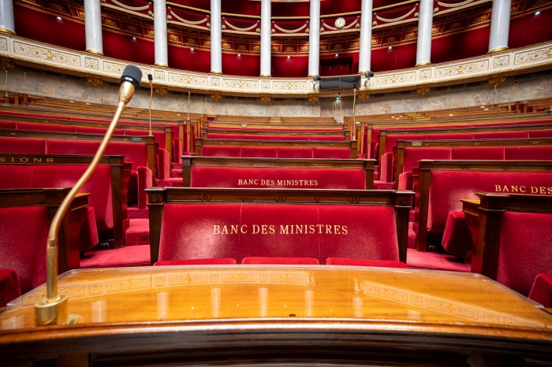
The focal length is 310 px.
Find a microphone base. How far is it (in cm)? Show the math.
Pixel: (52, 311)
Edges: (35, 318), (67, 305)
Apparent span = sqrt((67 - 35)^2 + (318 - 305)^2) = 35 px
Real span: about 5.2 cm
Depth = focal length * real span / apparent span = 310 * 5.2 / 35 = 46.1 cm
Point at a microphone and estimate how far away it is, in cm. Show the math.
Pixel: (54, 299)
Edges: (37, 325), (129, 65)
Apparent span = sqrt((129 - 37)^2 + (325 - 65)^2) = 276 px
Real span: about 42.2 cm
Depth = focal length * real span / apparent span = 310 * 42.2 / 276 = 47.4 cm
